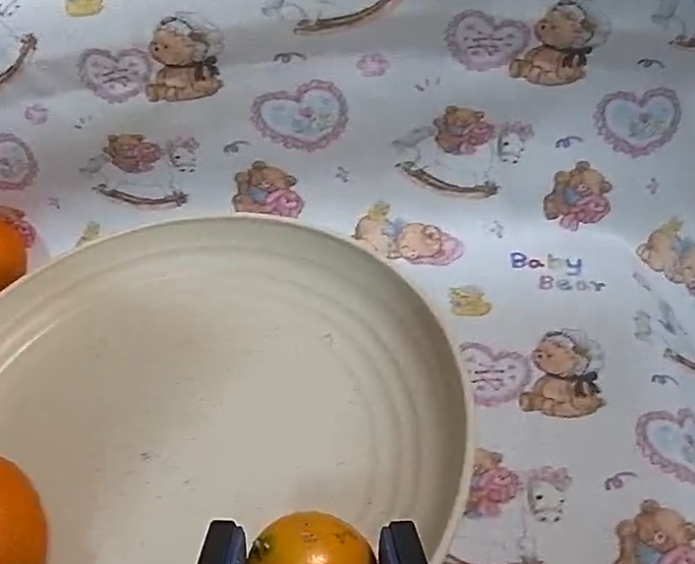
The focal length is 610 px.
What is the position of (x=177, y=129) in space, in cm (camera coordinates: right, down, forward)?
(-6.6, -6.2, 22.7)

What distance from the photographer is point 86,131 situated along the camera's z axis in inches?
8.74

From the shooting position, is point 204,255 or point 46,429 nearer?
point 46,429

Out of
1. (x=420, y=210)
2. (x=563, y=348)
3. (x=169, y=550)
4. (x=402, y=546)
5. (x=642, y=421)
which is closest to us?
(x=402, y=546)

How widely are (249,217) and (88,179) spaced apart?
0.259 ft

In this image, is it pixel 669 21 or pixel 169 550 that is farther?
pixel 669 21

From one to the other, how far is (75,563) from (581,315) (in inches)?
7.59

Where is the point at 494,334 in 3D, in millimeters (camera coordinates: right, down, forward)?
(53, 18, 211)

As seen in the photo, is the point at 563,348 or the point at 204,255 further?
the point at 204,255

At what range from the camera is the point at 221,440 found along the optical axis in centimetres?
18.0

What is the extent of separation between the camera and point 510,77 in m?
0.205

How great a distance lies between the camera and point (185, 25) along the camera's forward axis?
0.621 feet

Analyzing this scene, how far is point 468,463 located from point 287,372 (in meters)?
0.077

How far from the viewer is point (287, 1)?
0.184 metres

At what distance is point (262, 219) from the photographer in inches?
8.99

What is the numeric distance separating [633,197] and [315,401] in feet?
0.524

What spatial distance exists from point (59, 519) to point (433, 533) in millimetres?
114

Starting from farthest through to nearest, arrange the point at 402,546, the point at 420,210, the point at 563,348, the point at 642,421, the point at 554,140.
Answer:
the point at 420,210, the point at 554,140, the point at 563,348, the point at 642,421, the point at 402,546

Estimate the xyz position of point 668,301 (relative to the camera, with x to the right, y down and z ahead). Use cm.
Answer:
(13.9, 0.4, 23.5)

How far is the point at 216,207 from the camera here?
25.8cm

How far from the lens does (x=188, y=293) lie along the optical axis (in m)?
0.227

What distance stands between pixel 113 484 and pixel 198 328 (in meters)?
0.068

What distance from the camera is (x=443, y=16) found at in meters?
0.187
